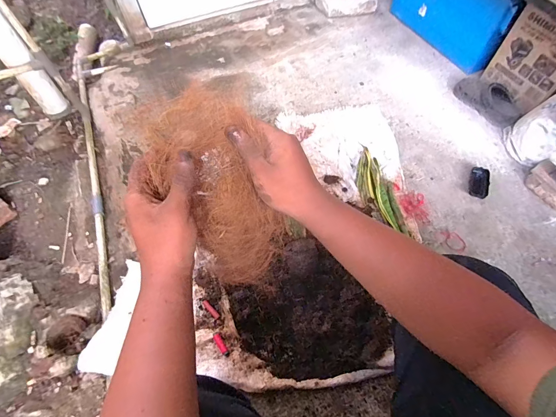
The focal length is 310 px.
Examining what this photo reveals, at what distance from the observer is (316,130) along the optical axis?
107.2 cm

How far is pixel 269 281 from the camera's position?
76.3 cm

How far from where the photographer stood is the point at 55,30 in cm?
136.9

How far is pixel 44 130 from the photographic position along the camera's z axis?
109.4cm

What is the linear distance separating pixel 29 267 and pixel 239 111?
831 millimetres

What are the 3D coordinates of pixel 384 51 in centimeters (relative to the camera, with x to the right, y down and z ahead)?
(44.2, -65.4, 127.6)

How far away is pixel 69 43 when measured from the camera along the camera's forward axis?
134.4 centimetres

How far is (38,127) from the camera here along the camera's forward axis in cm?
110.0

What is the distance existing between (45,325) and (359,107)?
1.12 m

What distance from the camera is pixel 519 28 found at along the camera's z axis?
951 mm

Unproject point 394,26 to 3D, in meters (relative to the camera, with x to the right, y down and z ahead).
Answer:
(0.518, -0.805, 1.358)

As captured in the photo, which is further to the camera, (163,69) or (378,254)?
(163,69)

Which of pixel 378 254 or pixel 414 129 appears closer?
pixel 378 254

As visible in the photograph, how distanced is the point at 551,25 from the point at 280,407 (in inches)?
49.02

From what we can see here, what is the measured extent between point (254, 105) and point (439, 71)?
29.21 inches

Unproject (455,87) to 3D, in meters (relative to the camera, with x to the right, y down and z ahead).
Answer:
(0.646, -0.438, 1.113)

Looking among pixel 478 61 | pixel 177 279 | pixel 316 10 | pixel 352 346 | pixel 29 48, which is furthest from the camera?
pixel 316 10

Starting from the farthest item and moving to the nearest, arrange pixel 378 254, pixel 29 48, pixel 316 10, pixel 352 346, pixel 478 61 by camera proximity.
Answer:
pixel 316 10, pixel 478 61, pixel 29 48, pixel 352 346, pixel 378 254

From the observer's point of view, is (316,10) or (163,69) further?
(316,10)

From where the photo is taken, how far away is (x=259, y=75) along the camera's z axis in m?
1.23

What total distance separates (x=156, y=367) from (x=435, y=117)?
1145mm

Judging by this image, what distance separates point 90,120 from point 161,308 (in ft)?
3.51

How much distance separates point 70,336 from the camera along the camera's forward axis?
73.1cm
